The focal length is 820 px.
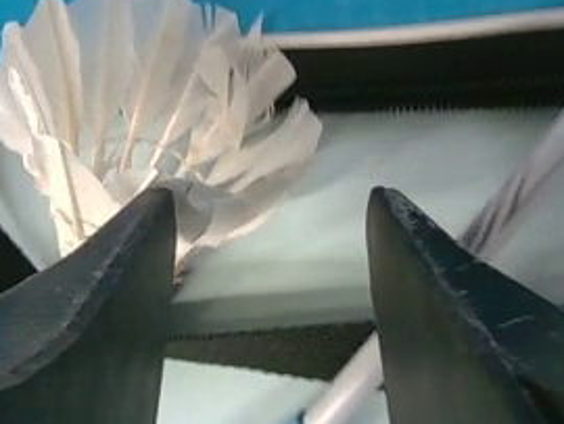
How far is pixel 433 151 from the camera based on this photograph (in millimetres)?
159

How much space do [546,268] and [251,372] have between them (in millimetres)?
74

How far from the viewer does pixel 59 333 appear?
0.08 meters

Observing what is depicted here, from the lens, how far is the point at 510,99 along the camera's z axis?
14.7 cm

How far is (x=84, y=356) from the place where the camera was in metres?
0.08

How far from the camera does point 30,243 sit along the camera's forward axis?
253 mm

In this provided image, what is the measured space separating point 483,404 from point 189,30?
0.12 metres

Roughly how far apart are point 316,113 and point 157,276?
6.8 cm

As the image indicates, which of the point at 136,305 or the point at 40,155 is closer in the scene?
the point at 136,305

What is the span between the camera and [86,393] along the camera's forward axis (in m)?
0.08

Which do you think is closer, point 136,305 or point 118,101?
point 136,305

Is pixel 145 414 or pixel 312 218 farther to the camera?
pixel 312 218

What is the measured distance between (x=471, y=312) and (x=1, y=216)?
0.21 metres

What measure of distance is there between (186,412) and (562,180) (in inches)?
4.23

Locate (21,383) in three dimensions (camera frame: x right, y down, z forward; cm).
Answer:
(-2.0, 1.3, 6.5)

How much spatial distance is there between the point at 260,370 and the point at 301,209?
3.7 centimetres

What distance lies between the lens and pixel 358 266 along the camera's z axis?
0.551 feet

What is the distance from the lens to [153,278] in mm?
117

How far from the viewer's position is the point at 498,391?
0.210ft

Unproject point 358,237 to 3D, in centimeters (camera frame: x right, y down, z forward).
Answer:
(1.5, 0.5, 16.8)

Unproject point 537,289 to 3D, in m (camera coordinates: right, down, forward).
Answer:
(0.045, 0.013, 0.146)
